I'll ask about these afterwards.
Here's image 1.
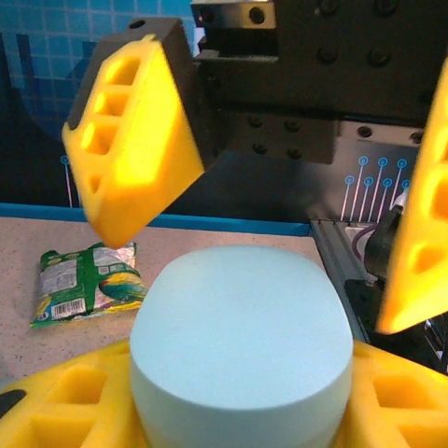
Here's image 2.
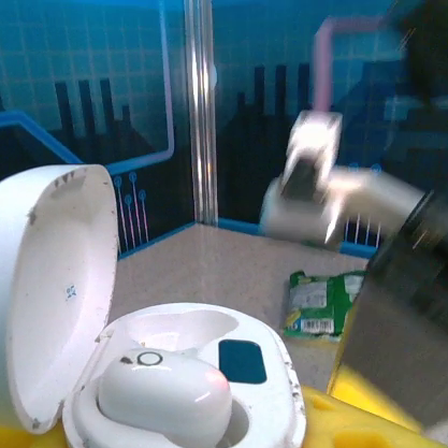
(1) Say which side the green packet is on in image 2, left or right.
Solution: Right
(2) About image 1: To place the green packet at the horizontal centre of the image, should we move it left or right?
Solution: Right
